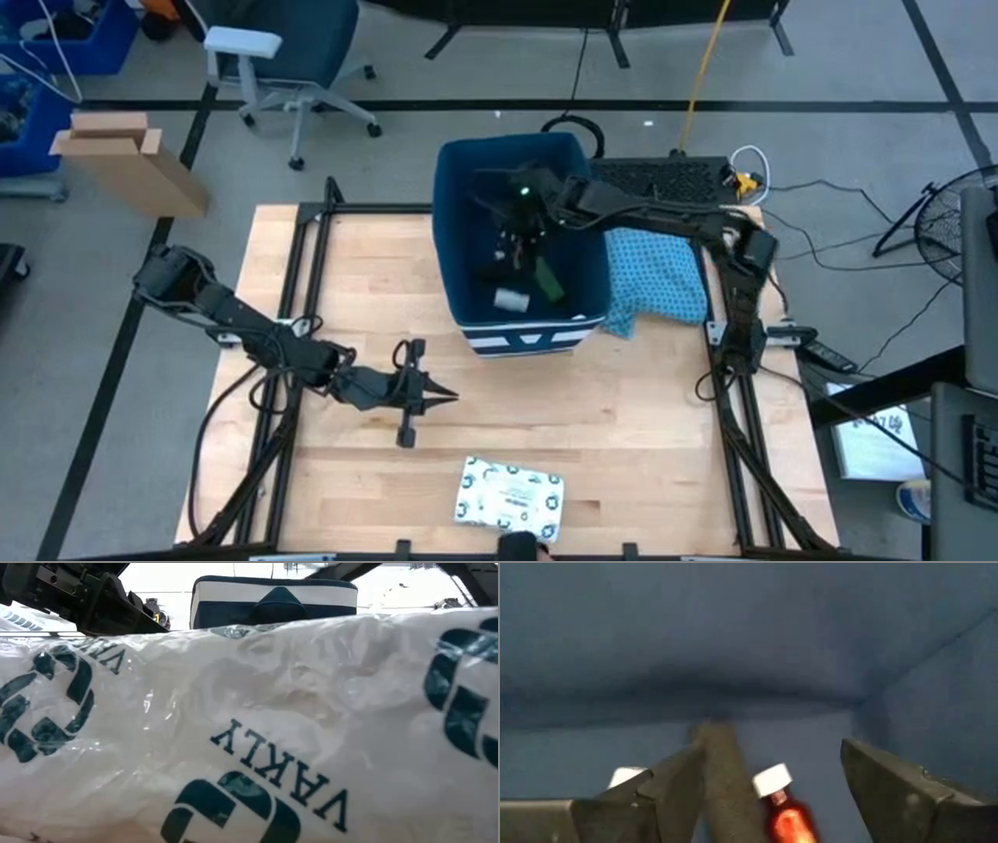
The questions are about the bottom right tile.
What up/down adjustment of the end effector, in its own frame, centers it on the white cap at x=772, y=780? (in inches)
down 3.7
